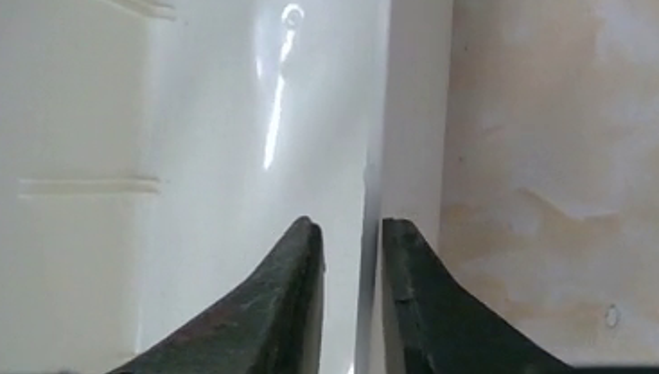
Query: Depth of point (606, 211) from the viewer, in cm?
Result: 21.0 centimeters.
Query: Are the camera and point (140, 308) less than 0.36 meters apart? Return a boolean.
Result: True
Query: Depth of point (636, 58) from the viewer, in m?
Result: 0.207 meters.
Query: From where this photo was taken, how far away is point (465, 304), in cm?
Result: 9.9 centimeters.
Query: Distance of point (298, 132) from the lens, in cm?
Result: 23.0 centimeters.
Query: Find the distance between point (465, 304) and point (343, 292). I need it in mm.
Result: 127 millimeters.
